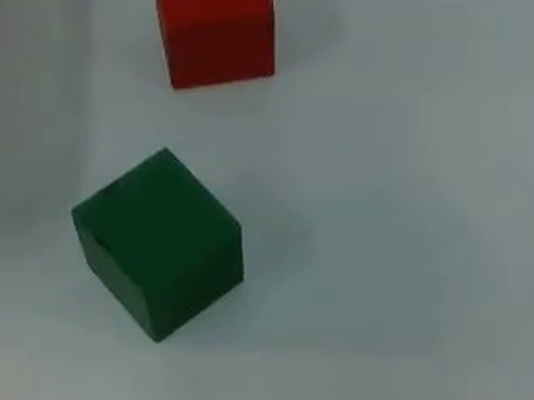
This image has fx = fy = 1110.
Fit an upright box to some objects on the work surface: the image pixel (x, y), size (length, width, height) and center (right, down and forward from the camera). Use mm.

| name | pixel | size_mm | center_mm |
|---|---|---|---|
| green cube | [156, 237] | [54, 52, 47] | [-44, 24, 462] |

